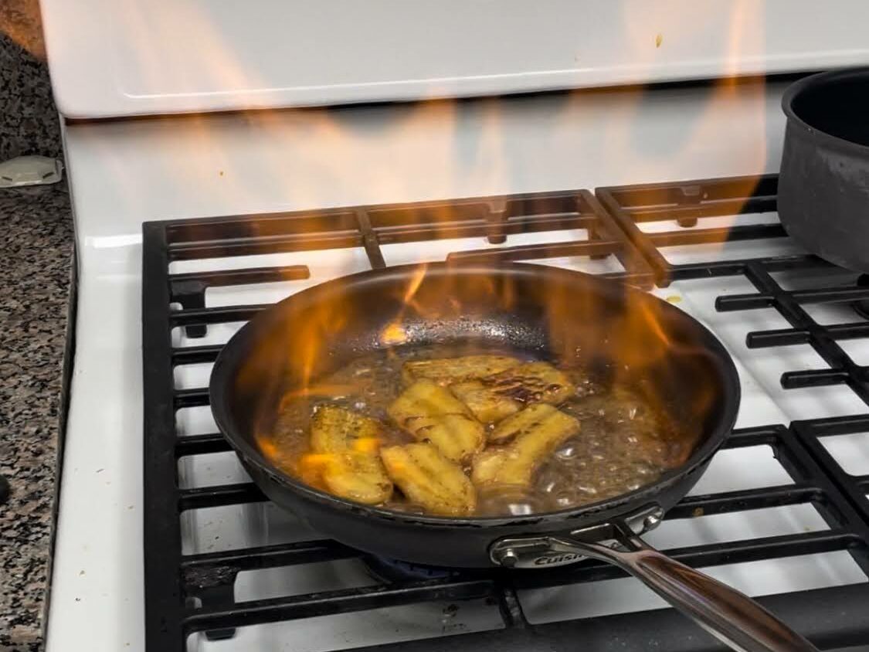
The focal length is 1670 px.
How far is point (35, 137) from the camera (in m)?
1.298
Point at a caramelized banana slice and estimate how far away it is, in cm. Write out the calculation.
Location: (456, 368)
Opposite edges: (402, 373), (519, 361)
Size in pixels = sqrt((519 - 402)^2 + (373 - 361)^2) = 118 px
Physical size: about 6.9 cm
Distance from the camera = focal length * physical size / size in pixels = 1670 * 6.9 / 118 = 97.7 cm
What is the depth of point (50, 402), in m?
0.949
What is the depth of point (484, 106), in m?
1.181
